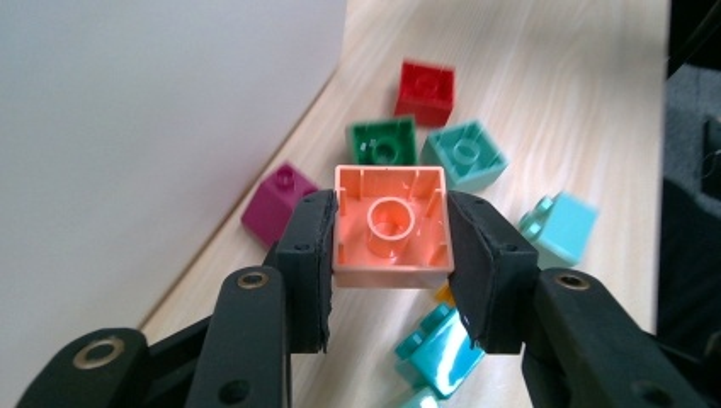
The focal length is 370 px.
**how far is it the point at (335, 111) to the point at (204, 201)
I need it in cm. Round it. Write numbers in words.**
Ten centimetres

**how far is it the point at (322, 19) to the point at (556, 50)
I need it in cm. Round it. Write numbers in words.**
Twenty centimetres

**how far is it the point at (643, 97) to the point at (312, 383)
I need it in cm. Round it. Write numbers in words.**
Twenty-nine centimetres

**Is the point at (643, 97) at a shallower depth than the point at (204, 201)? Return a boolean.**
False

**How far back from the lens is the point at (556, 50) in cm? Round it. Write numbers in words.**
Twenty-eight centimetres

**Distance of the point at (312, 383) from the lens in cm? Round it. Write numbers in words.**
Fifteen centimetres

